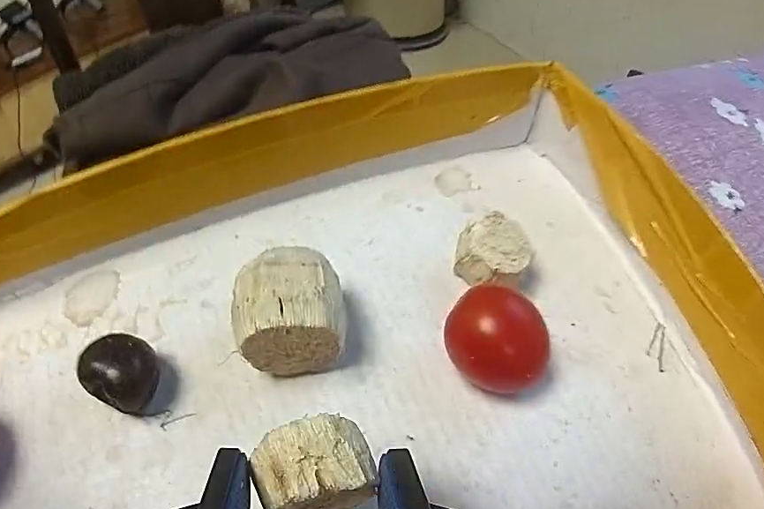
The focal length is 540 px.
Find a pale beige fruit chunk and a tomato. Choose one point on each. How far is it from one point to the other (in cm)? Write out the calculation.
Pale beige fruit chunk: at (313, 469), depth ~ 11.0 cm
Tomato: at (495, 330), depth ~ 14.2 cm
Offset across the image ~ 5.7 cm
Depth offset = 14.2 - 11.0 = 3.2 cm
Straight-line distance = sqrt(offset across the image**2 + depth offset**2) = sqrt(5.7**2 + 3.2**2) = 6.5 cm
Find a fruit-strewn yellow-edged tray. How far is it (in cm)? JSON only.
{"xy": [681, 437], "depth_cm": 14.0}
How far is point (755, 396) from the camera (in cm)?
12.6
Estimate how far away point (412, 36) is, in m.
1.638
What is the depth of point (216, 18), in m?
0.717
